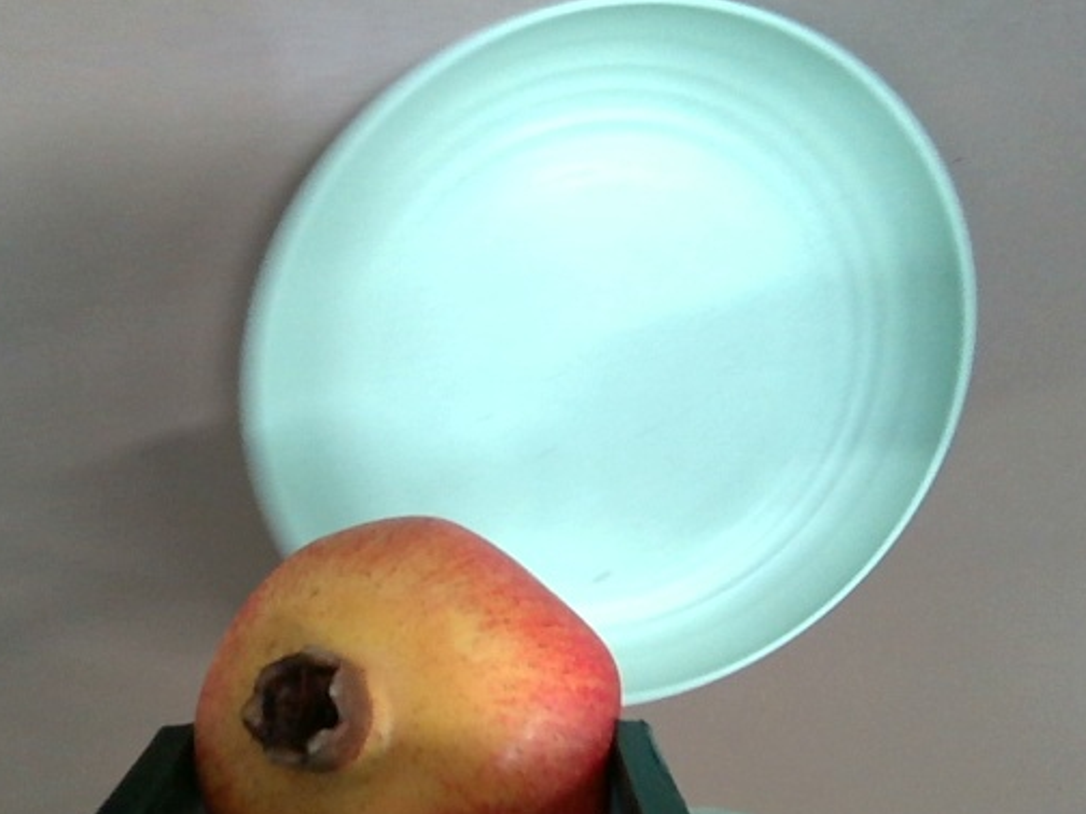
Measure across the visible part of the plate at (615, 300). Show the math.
Actual size: about 22.9 cm
Opposite edges: (307, 183), (937, 463)
Size in the image = sqrt((937 - 307)^2 + (463 - 183)^2) = 689 px
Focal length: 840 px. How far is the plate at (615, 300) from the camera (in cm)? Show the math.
Depth = focal length * actual size / size in the image = 840 * 22.9 / 689 = 27.9 cm
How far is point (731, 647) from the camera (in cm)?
30.6
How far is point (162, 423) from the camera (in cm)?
26.9
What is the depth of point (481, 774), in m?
0.126
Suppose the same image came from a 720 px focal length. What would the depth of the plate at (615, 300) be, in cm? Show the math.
Depth = focal length * actual size / size in the image = 720 * 22.9 / 689 = 23.9 cm
